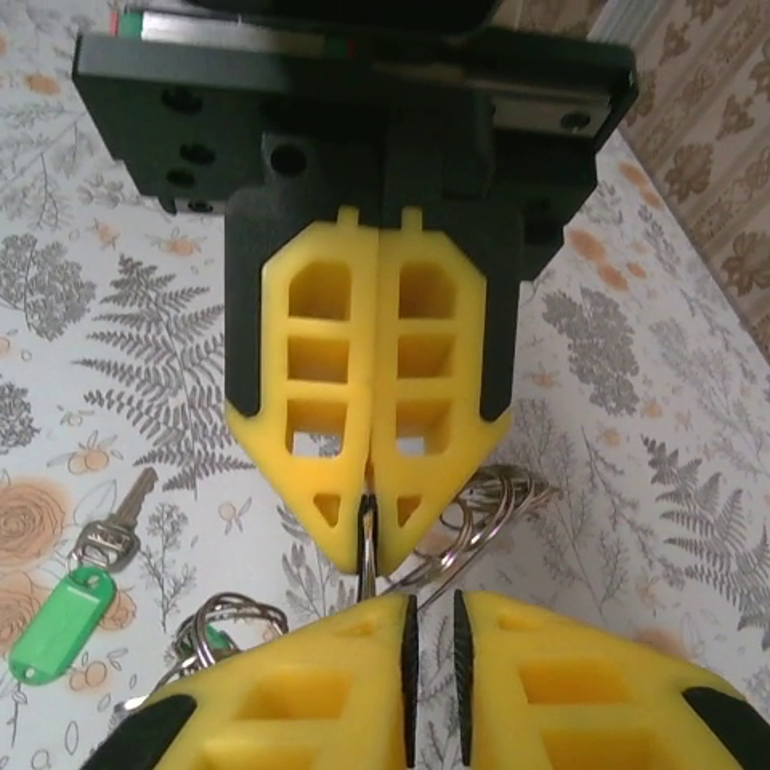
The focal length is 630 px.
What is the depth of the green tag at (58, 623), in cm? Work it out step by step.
Real size: about 2.3 cm
Edges: (39, 609), (84, 642)
Apparent size = sqrt((84 - 39)^2 + (642 - 609)^2) = 56 px
Distance from the camera = focal length * real size / apparent size = 630 * 2.3 / 56 = 25.9 cm
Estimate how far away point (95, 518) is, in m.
0.29
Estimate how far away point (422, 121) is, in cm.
10.9
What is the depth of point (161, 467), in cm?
31.2
